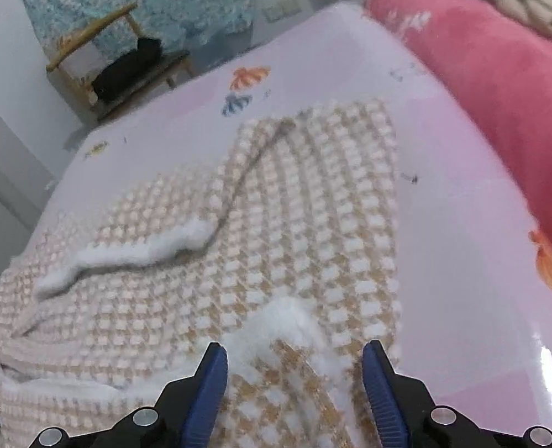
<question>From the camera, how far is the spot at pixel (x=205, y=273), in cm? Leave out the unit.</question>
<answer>25.0</answer>
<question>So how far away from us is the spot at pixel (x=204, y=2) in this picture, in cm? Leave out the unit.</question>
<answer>145.2</answer>
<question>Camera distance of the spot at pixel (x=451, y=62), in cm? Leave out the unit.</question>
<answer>33.7</answer>
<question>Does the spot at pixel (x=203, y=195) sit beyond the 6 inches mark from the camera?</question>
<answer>Yes.</answer>
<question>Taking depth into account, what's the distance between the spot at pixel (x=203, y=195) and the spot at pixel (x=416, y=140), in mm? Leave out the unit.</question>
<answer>187</answer>
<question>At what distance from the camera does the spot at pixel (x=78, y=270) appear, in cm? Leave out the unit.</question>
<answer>30.1</answer>
